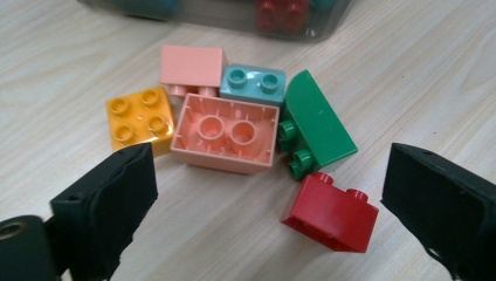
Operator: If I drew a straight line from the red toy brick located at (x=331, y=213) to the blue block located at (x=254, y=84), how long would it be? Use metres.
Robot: roughly 0.07 m
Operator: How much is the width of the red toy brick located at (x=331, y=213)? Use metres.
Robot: 0.03 m
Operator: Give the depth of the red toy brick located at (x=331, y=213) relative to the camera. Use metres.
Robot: About 0.10 m.
